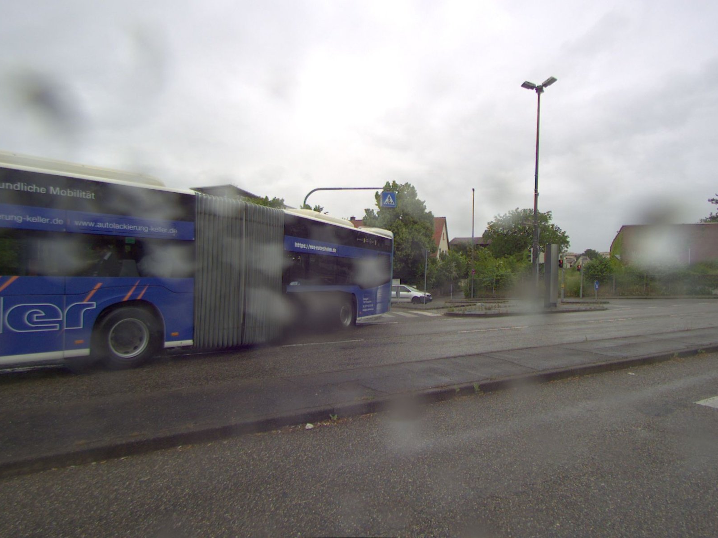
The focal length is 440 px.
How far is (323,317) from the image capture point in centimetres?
1102

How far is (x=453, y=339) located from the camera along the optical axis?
9.93 metres

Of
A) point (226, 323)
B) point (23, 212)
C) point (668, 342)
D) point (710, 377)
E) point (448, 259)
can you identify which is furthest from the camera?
point (448, 259)

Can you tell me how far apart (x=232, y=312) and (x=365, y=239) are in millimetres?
5901

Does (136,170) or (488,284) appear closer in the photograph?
(136,170)

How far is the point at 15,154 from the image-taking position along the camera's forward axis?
6102 mm

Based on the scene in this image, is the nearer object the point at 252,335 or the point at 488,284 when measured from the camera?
the point at 252,335

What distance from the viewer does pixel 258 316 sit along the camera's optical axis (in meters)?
8.60

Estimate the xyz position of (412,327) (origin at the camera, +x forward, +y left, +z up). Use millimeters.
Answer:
(12070, -1445, -1556)

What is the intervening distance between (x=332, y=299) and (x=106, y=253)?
5751 mm

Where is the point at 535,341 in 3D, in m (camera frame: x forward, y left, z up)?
(9.67, -3.86, -1.53)

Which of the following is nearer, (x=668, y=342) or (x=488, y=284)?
(x=668, y=342)

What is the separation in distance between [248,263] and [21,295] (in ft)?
11.5

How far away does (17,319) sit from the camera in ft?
19.2

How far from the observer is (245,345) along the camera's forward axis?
8741 mm

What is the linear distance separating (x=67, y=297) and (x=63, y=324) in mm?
377

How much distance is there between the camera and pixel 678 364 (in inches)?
289

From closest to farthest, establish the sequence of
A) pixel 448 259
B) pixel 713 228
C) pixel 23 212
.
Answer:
pixel 23 212 < pixel 448 259 < pixel 713 228

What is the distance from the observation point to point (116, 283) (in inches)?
264

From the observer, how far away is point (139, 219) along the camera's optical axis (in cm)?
696

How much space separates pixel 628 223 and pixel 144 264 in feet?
266

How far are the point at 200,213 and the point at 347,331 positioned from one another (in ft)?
16.7

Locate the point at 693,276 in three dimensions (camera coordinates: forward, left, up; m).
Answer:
(38.09, -28.77, -0.65)
